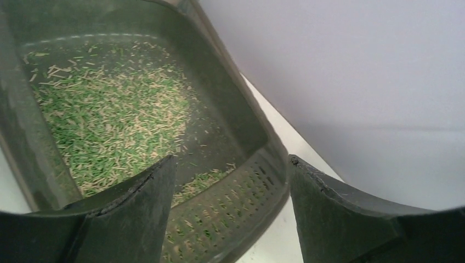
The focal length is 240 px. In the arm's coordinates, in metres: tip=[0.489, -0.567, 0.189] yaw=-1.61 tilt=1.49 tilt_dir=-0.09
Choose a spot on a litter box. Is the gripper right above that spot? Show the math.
Litter box: at (108, 38)
Going straight down, the gripper lands at: (182, 202)
Error right in the picture: about -0.124 m
Error up in the picture: about 0.241 m
Picture right, in the arm's axes = (cos(yaw), sin(yaw)) = (cos(-1.61), sin(-1.61)) = (-0.039, -0.999)
Picture up, in the arm's axes = (-sin(yaw), cos(yaw)) = (0.999, -0.039)
Move = error right * picture right + error up * picture up = -0.124 * (-0.039, -0.999) + 0.241 * (0.999, -0.039) = (0.246, 0.114) m
Target = tip + move = (0.489, -0.567) + (0.246, 0.114) = (0.735, -0.453) m
Length of the move = sqrt(0.246^2 + 0.114^2) = 0.271 m
Lined up (within 0.02 m)? 0.271 >= 0.02, so no
